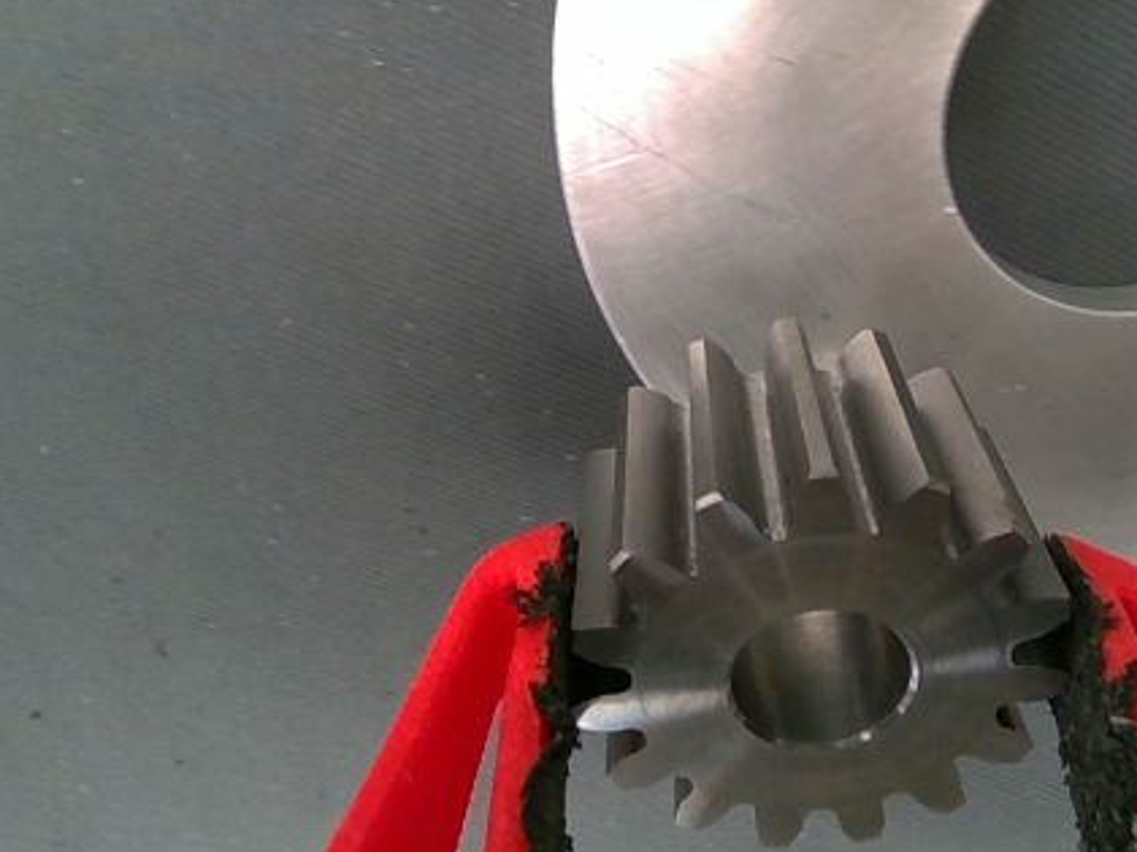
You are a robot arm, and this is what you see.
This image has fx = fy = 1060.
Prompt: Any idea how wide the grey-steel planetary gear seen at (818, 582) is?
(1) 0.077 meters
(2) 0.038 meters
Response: 2

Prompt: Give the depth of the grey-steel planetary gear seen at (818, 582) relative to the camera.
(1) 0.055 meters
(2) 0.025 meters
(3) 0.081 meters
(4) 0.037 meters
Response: 3

